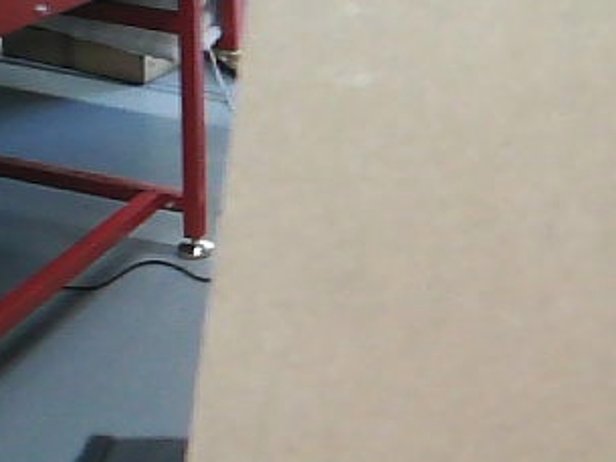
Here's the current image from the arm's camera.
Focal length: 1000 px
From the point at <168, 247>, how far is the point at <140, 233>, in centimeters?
9.8 cm

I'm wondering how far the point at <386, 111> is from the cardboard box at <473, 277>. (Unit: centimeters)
1.6 cm

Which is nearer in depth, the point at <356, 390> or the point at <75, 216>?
The point at <356, 390>

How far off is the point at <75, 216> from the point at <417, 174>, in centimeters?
246.1 cm

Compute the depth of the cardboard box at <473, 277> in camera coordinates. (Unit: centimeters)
8.0 cm

